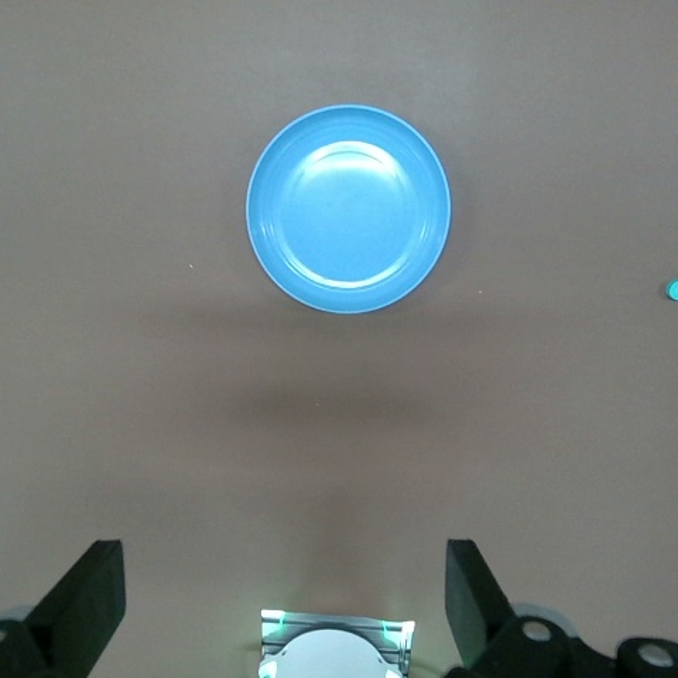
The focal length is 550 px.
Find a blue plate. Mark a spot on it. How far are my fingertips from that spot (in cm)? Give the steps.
Where the fingertips would meet: pixel (286, 552), depth ≈ 16.4 cm
Blue plate: pixel (349, 201), depth ≈ 54.3 cm
Ahead = object depth − fingertip depth = 54.3 − 16.4 = 37.9 cm
Right of the fingertips ≈ 3.9 cm
Down from the fingertips ≈ -20.5 cm
Straight-line distance = √(ahead² + right² + down²) = √(37.9² + 3.9² + (-20.5)²) = 43.3 cm
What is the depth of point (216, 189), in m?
0.550
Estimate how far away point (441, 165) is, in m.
0.512
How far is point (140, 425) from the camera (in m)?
0.626
